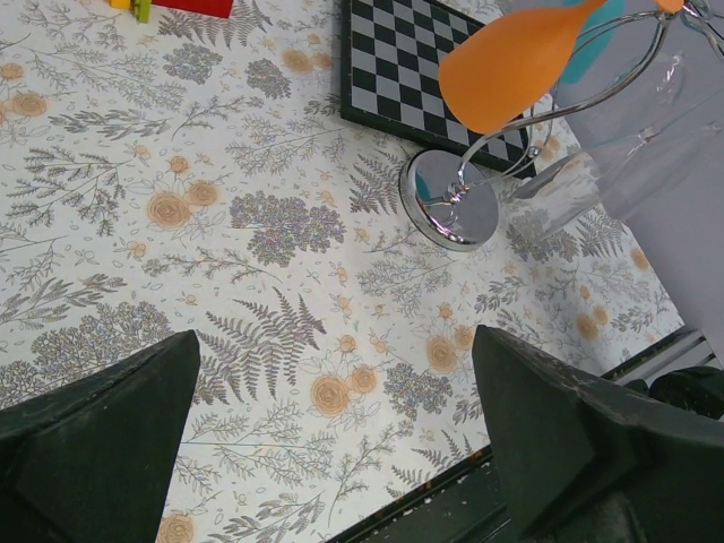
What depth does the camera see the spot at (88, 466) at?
Close to 82 mm.

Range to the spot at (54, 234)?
I'd estimate 407 mm.

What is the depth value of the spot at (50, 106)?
Its depth is about 450 mm.

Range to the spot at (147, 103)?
501 mm or so.

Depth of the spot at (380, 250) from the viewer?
The spot at (380, 250) sits about 568 mm away.

